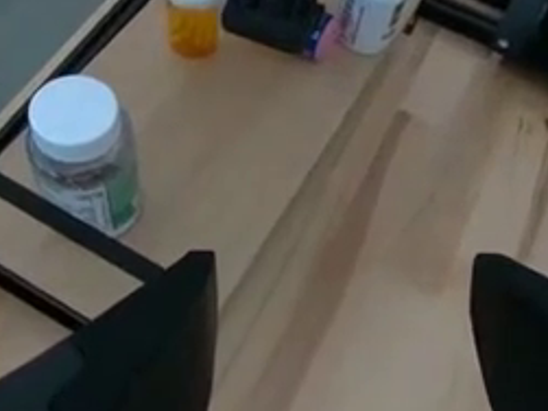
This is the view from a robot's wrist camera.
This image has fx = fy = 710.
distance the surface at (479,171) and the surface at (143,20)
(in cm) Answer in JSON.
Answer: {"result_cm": 31.1}
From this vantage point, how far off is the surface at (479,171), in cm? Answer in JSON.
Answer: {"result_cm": 60.0}
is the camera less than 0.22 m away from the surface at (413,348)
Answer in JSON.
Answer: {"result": false}
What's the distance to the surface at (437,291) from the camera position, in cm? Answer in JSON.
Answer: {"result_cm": 54.2}
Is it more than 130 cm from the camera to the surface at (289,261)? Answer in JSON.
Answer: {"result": false}
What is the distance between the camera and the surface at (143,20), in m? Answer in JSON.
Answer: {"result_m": 0.586}
